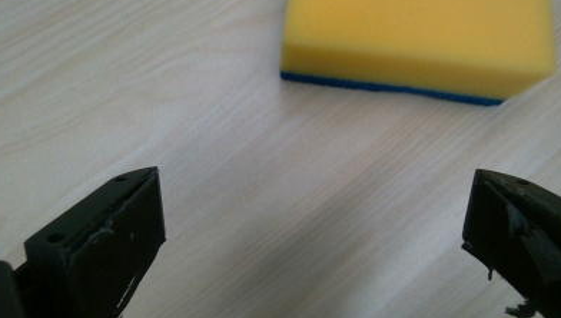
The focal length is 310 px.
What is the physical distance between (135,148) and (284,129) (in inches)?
2.83

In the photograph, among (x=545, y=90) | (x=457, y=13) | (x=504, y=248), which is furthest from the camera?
(x=545, y=90)

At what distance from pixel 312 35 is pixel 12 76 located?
0.151 m

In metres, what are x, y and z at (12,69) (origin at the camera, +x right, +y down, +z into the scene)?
(-0.135, -0.045, 0.158)

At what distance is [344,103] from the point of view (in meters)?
0.154

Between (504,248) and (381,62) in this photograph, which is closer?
(504,248)

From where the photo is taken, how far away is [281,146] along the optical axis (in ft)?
0.490

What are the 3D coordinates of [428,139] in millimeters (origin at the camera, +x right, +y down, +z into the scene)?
(72, -9, 150)

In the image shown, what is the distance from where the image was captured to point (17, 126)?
0.496 ft

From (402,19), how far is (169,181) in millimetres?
125

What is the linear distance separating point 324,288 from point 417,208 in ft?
0.185

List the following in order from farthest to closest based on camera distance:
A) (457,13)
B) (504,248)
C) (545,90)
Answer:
(545,90), (457,13), (504,248)

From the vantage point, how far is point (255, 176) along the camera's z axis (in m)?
0.146

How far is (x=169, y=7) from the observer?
0.546 ft

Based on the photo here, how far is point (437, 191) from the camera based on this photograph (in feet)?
0.475

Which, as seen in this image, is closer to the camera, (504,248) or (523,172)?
(504,248)

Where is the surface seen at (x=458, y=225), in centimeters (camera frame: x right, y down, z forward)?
(8.2, 3.1, 14.1)

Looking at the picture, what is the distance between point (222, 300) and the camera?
13.4cm

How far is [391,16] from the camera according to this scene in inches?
5.06

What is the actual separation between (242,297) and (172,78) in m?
0.110

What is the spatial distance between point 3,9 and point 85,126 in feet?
0.266

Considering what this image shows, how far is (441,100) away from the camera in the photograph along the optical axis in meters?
0.155
